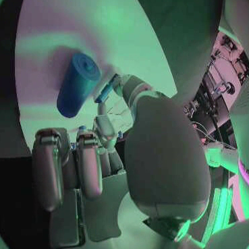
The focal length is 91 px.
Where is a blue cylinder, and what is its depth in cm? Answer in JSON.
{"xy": [76, 84], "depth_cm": 7.6}
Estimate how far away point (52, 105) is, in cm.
11.1
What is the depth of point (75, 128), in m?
0.185
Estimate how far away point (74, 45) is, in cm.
7.1
